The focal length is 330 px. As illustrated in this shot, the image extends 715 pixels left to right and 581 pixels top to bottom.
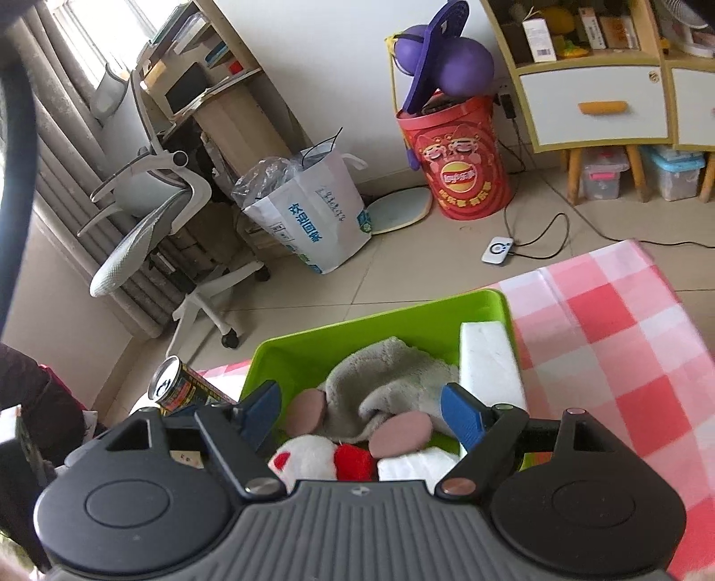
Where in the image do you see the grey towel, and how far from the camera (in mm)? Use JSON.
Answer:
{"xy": [389, 380], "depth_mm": 291}

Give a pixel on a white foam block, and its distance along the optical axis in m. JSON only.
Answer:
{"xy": [487, 362], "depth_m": 0.185}

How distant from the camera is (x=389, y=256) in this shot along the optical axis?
3.308 ft

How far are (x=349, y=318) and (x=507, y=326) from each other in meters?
0.707

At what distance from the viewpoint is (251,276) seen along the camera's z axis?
136.7 centimetres

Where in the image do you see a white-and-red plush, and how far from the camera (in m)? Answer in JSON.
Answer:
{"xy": [312, 461], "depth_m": 0.231}

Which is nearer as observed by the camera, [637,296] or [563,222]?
[637,296]

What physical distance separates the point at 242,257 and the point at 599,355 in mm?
1516

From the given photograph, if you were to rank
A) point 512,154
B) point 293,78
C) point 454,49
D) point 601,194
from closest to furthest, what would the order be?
point 454,49 → point 601,194 → point 512,154 → point 293,78

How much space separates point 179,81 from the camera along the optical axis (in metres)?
1.143

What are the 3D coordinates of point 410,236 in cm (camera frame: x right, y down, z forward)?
(15.6, -23.2, 101.9)

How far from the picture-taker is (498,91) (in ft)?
2.463

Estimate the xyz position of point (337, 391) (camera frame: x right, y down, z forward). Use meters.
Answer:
(-0.020, 0.073, 0.293)

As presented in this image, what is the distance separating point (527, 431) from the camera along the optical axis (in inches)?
3.20

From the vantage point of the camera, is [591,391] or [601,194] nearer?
[591,391]

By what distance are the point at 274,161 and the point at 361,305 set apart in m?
0.525

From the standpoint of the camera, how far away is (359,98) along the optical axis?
0.964 m

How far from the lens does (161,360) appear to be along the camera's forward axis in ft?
4.271

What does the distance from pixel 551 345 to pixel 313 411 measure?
0.220 m

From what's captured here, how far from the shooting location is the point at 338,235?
104.2cm
